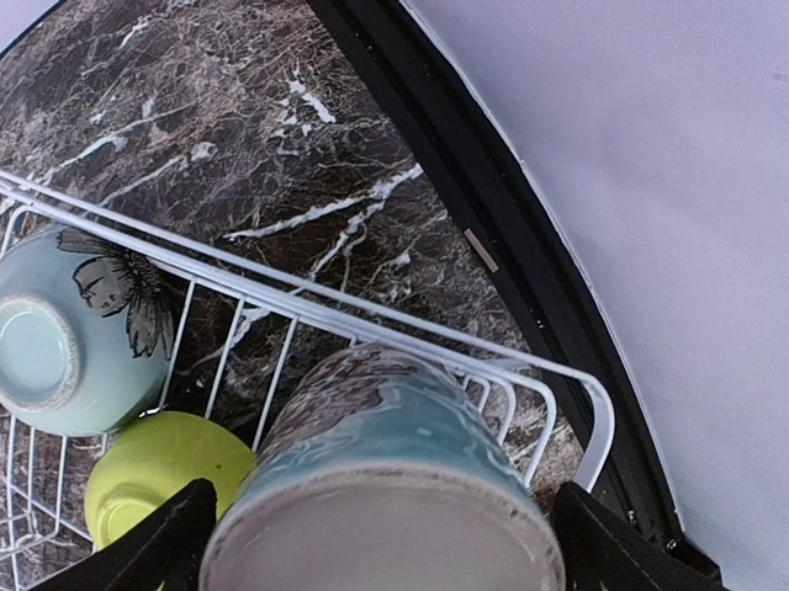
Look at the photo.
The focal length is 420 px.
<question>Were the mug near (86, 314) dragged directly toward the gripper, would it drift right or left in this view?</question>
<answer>right</answer>
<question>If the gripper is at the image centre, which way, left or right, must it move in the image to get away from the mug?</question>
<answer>right</answer>
